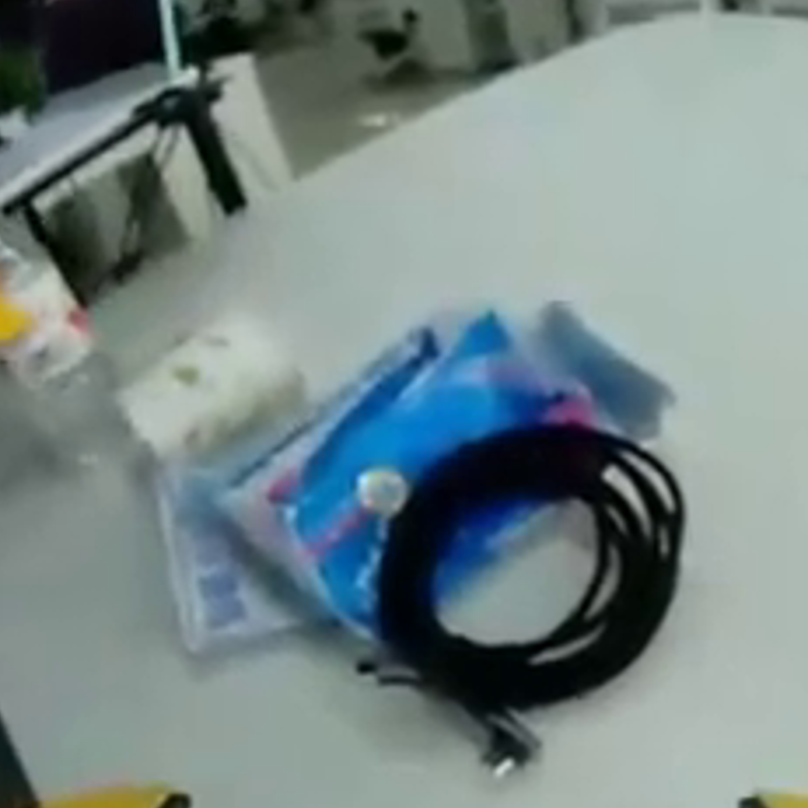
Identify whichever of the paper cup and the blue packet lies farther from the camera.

The paper cup

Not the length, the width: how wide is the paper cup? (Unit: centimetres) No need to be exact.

5 centimetres

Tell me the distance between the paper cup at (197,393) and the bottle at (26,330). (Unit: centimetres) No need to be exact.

10 centimetres

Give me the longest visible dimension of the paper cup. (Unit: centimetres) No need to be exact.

8 centimetres

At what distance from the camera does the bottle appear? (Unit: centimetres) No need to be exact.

33 centimetres

